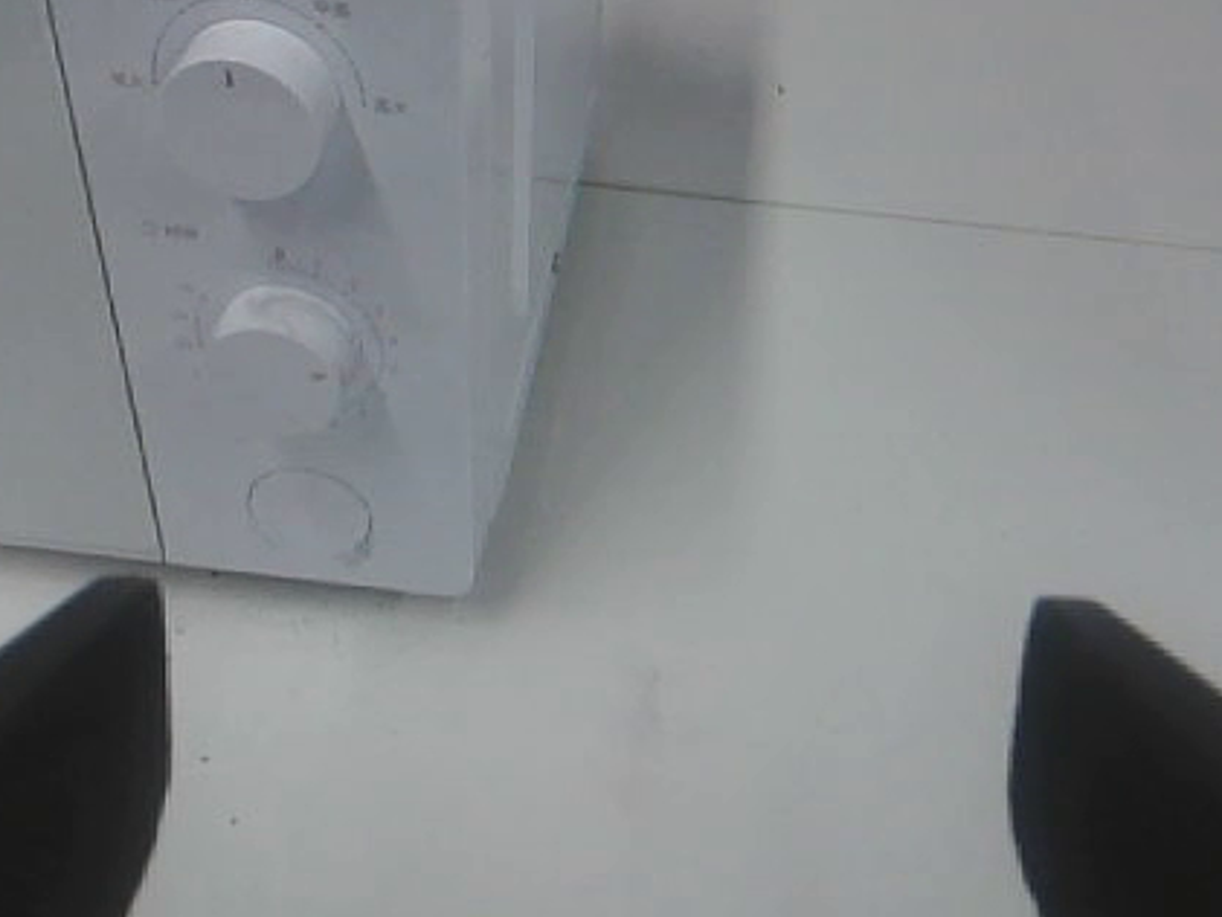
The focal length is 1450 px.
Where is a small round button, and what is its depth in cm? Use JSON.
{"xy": [306, 509], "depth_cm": 40.5}
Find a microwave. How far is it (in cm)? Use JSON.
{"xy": [137, 13], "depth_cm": 31.3}
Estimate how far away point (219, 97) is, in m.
0.307
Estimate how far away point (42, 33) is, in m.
0.318
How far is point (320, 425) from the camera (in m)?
0.361
